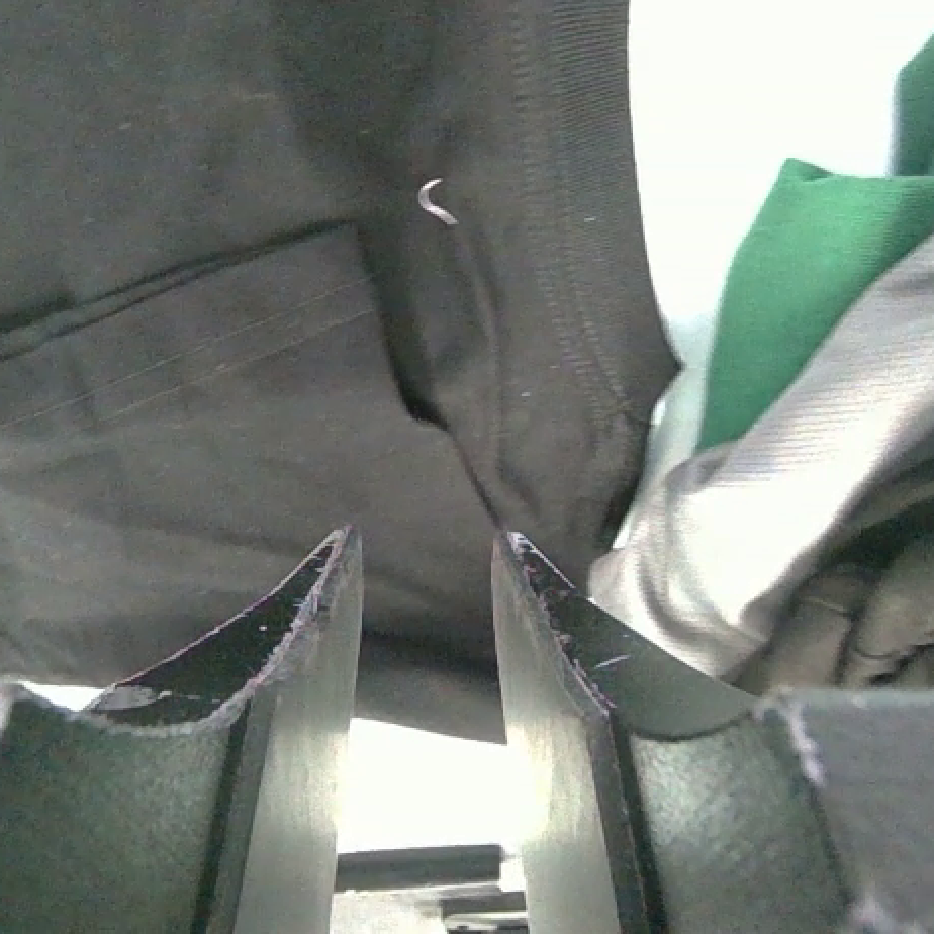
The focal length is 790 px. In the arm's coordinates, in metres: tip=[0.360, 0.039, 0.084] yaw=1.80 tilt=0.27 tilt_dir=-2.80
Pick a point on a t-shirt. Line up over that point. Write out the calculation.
T-shirt: pixel (79, 267)
Going straight down, the gripper lands at: (434, 378)
Gap right in the image ≈ -0.084 m
Gap up in the image ≈ 0.029 m
Image right, in the arm's axes = (cos(yaw), sin(yaw)) = (cos(1.80), sin(1.80)) = (-0.227, 0.974)
Image up, in the arm's axes = (-sin(yaw), cos(yaw)) = (-0.974, -0.227)
Move = gap right × image right + gap up × image up = -0.084 × (-0.227, 0.974) + 0.029 × (-0.974, -0.227) = (-0.009, -0.088) m
New position = tip + move = (0.360, 0.039) + (-0.009, -0.088) = (0.351, -0.049) m
Length of the move = √((-0.009)² + (-0.088)²) = 0.088 m
Lined up before moving (within 0.02 m)? 0.088 ≥ 0.02, so no
